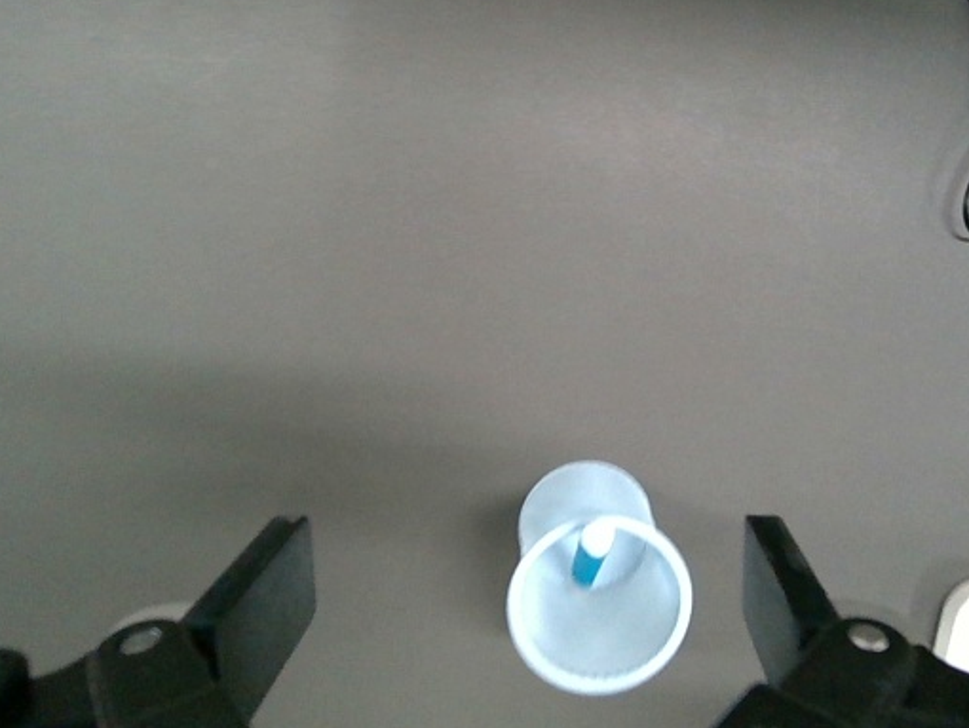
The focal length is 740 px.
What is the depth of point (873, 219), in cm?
45.0
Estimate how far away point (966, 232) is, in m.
0.456
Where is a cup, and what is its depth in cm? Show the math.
Location: (599, 622)
Opposite edges: (585, 694), (619, 470)
Span in the image = sqrt((619 - 585)**2 + (694 - 470)**2) = 227 px
Real span ~ 12.7 cm
Depth = focal length * real span / span in the image = 740 * 12.7 / 227 = 41.4 cm
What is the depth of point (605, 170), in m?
0.436
